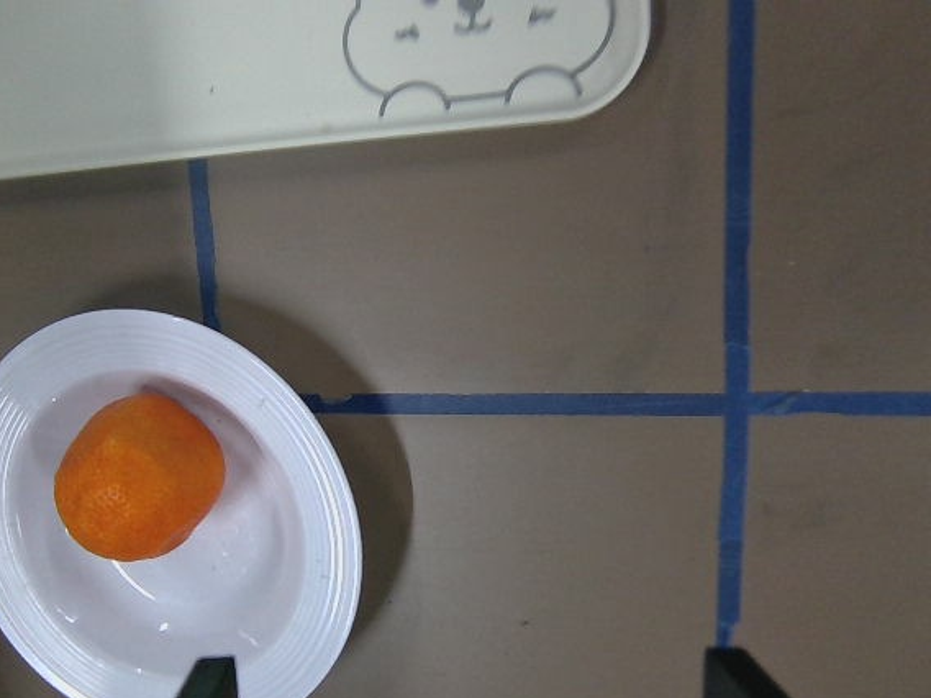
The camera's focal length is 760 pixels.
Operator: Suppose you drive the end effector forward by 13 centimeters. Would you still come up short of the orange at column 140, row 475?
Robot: yes
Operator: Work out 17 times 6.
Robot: 102
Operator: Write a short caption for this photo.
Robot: An orange citrus fruit sits in a white bowl on a brown surface marked with blue tape.
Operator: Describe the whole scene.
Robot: A brown surface is divided by strips of blue tape, with a round white dish holding an orange fruit at the left. Along the top is part of a white tray with a simple cartoon animal drawn on it. Two dark tips, probably the gripper's fingers, show at the bottom edge.
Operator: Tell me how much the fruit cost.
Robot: I can't tell what the fruit cost from the photo.
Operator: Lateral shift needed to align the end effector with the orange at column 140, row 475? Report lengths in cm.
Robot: left by 13.1 centimeters
